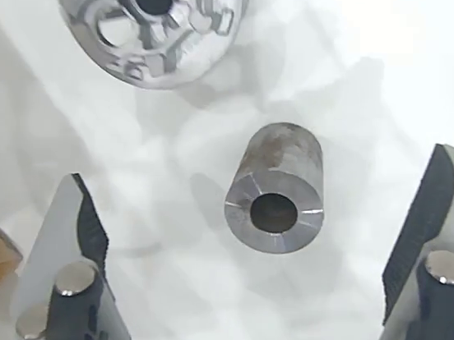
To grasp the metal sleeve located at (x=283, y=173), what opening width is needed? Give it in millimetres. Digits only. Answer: 35
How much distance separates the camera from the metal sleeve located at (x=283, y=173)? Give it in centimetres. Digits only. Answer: 14.4
